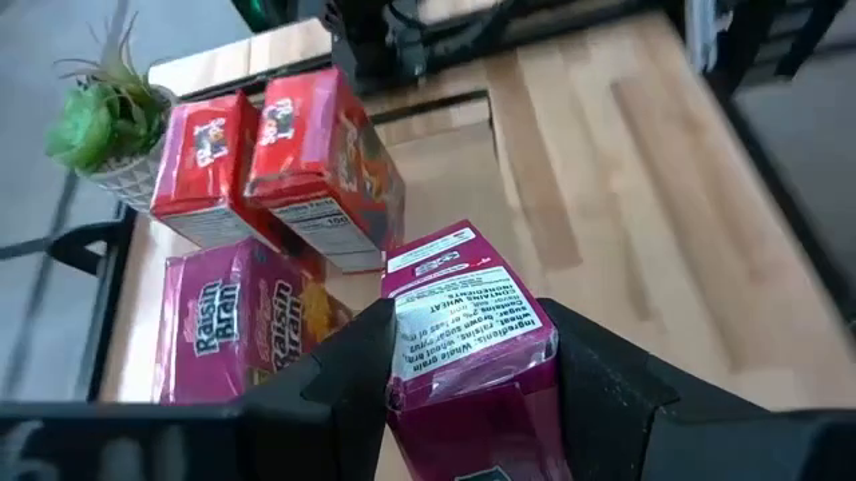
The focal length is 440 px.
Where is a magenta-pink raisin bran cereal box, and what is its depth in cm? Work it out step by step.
Position in the image: (474, 392)
Edge pixels: (393, 361), (557, 346)
Apparent size = sqrt((557 - 393)**2 + (361 - 346)**2) = 165 px
Physical size ~ 3.5 cm
Distance from the camera = focal length * physical size / apparent size = 440 * 3.5 / 165 = 9.3 cm
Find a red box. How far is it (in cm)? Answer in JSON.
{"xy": [325, 179], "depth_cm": 19.6}
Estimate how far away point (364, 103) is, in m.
0.58
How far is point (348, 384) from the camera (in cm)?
6.5
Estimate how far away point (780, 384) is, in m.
0.35
